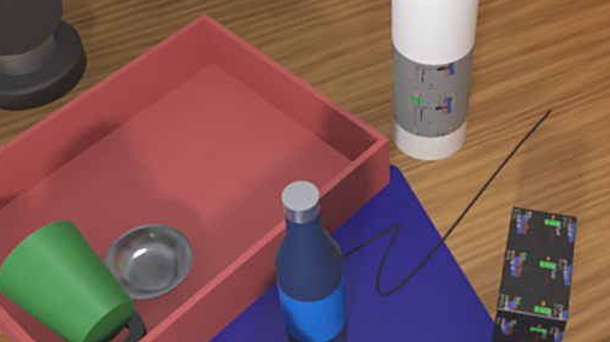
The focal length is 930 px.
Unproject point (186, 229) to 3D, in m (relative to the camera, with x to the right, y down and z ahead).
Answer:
(-0.127, 0.063, 1.021)

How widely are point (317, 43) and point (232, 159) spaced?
0.215 meters

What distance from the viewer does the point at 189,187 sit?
41.61 inches

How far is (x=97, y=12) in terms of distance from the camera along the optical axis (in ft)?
4.131

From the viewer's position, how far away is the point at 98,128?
109.7cm

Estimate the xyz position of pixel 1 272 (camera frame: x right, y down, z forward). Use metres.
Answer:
(-0.278, 0.094, 0.888)

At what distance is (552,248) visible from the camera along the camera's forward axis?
88.7 centimetres

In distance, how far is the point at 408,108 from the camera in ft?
3.308

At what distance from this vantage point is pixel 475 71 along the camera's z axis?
3.757 feet

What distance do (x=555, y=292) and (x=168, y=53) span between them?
21.03 inches

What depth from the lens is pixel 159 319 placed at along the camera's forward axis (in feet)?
3.128

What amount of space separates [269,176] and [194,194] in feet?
0.279

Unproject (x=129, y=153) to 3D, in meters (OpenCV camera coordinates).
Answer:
(-0.202, -0.020, 1.094)

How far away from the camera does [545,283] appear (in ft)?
2.833

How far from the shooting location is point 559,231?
89.9cm
